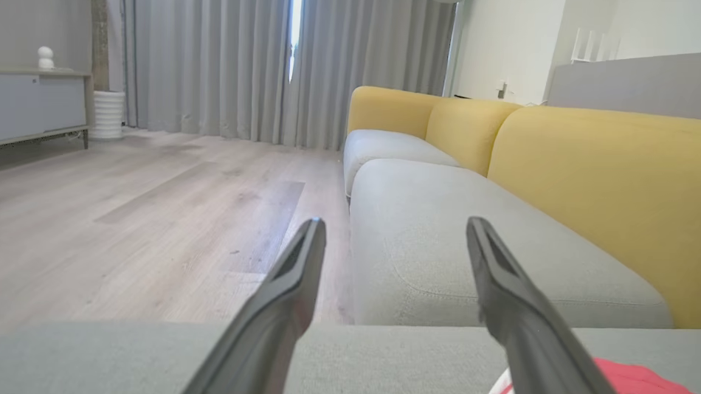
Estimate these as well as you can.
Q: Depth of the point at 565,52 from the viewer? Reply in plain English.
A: I'd say 166 centimeters.
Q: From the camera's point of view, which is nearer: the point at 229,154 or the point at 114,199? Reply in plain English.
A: The point at 114,199, by the look of it.
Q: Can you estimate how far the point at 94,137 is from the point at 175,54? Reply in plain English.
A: Looks like 107 centimeters.
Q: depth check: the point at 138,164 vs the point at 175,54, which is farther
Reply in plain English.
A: Probably the point at 175,54.
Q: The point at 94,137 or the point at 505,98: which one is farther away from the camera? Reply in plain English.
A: The point at 94,137.
